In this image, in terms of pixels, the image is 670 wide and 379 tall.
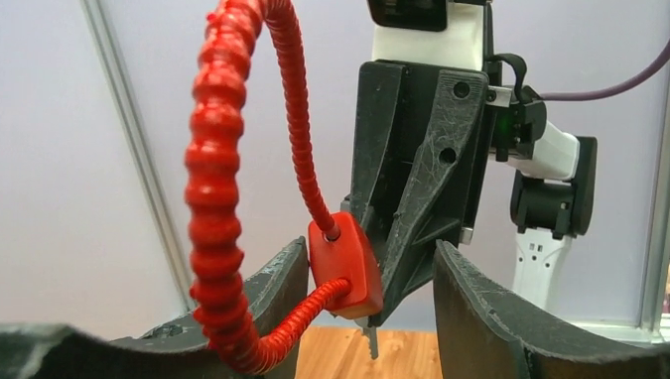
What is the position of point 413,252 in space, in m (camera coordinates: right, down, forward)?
(0.036, 0.028, 0.191)

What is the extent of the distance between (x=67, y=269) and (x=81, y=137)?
251mm

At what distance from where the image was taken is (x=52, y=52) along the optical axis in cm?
82.4

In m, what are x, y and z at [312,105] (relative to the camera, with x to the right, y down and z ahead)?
(-0.041, -0.159, 0.827)

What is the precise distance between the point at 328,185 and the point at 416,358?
1.244 ft

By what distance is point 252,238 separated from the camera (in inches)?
38.95

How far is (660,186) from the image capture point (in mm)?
653

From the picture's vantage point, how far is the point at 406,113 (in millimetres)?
215

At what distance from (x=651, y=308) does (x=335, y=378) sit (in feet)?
1.970

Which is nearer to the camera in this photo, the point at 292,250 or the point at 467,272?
the point at 467,272

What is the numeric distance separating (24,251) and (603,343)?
898 millimetres

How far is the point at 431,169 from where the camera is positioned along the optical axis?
19.4 cm

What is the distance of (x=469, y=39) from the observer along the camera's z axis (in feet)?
0.690

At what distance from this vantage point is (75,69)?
34.09 inches

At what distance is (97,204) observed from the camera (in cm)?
89.5

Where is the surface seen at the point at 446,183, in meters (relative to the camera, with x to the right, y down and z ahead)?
(0.051, -0.003, 0.193)

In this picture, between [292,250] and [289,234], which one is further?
[289,234]

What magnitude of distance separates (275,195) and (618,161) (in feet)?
2.150

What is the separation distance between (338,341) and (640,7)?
786 mm

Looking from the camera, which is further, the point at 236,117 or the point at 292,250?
the point at 292,250

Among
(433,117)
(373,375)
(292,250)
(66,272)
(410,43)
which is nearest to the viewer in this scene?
(292,250)

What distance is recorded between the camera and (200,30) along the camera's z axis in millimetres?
847

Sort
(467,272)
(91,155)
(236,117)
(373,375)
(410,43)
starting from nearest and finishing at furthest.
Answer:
1. (236,117)
2. (467,272)
3. (410,43)
4. (373,375)
5. (91,155)
